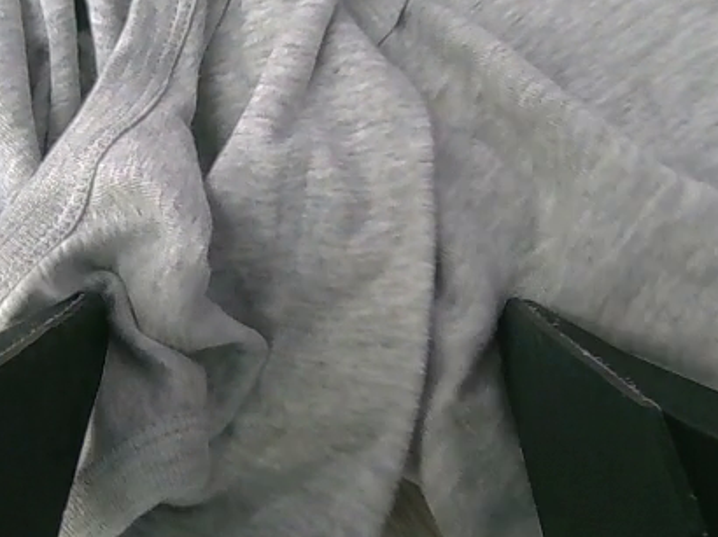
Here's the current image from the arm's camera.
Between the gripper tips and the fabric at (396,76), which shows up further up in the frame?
the fabric at (396,76)

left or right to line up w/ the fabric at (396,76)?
right

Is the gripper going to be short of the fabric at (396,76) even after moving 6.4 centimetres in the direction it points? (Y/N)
N

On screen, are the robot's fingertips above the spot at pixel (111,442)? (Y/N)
Y

